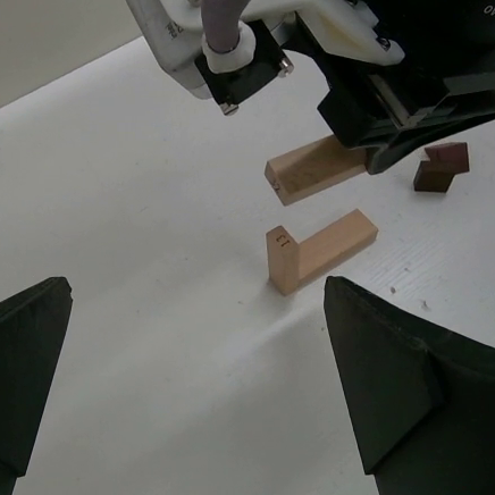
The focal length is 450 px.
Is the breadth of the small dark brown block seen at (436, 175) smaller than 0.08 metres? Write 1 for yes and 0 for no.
1
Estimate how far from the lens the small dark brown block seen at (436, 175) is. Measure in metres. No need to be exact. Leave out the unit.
0.41
